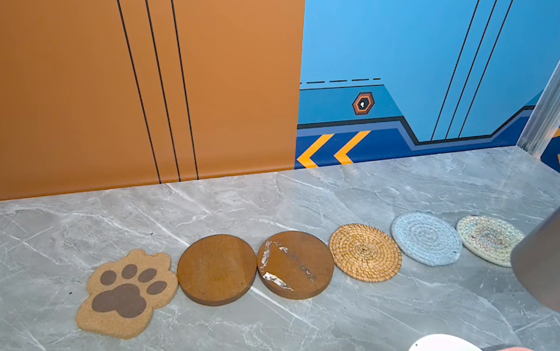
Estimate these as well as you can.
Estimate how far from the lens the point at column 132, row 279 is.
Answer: It's about 40 centimetres away.
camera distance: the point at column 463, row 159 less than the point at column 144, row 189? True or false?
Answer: False.
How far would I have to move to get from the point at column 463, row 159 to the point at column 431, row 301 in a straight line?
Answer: ~40 centimetres
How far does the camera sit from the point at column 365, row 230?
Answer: The depth is 49 centimetres.
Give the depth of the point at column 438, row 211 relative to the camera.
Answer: Estimated at 55 centimetres.
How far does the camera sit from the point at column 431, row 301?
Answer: About 40 centimetres.
